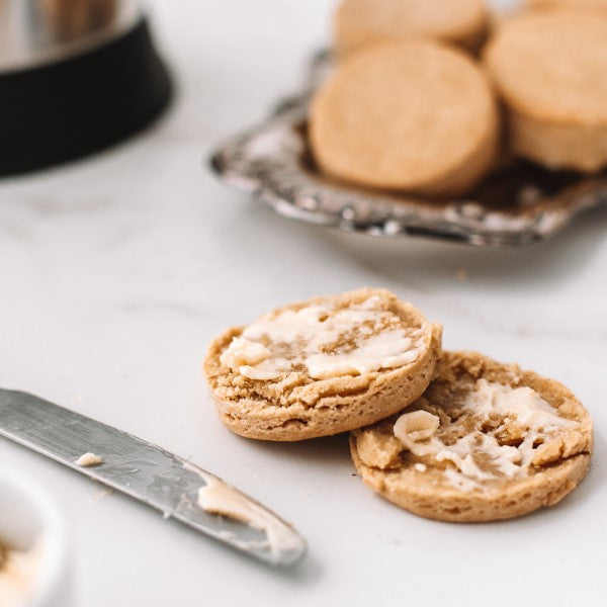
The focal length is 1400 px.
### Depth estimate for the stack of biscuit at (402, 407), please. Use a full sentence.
The distance between the camera and the stack of biscuit at (402, 407) comes out to 37.0 centimeters.

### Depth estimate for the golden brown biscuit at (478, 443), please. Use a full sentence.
The distance between the camera and the golden brown biscuit at (478, 443) comes out to 36.6 centimeters.

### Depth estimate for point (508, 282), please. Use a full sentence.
The distance between the camera and point (508, 282) comes out to 46.8 centimeters.

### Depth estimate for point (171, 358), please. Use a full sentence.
The distance between the camera and point (171, 358) comes out to 43.0 centimeters.

